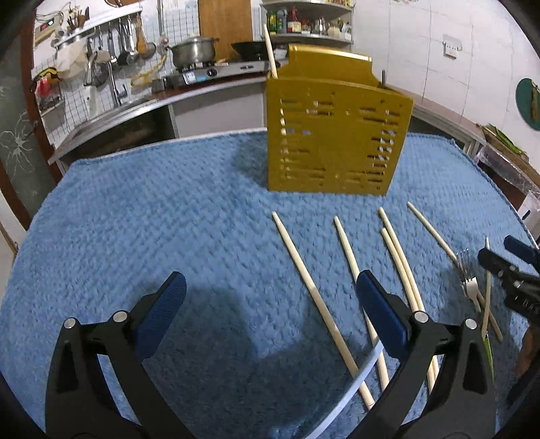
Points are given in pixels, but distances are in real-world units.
The segment joining the spot at column 378, row 142 and the spot at column 150, row 60 has a length of 146.8cm.
The range from the camera to the spot at column 237, row 170 is 27.6cm.
Between the spot at column 378, row 142 and the spot at column 388, row 356, the object deeper in the scene is the spot at column 378, row 142.
The z-distance from the camera to the spot at column 370, row 108 is 16.6cm.
The depth gap between the spot at column 106, row 207 and the farther spot at column 150, row 60 is 67.2cm.
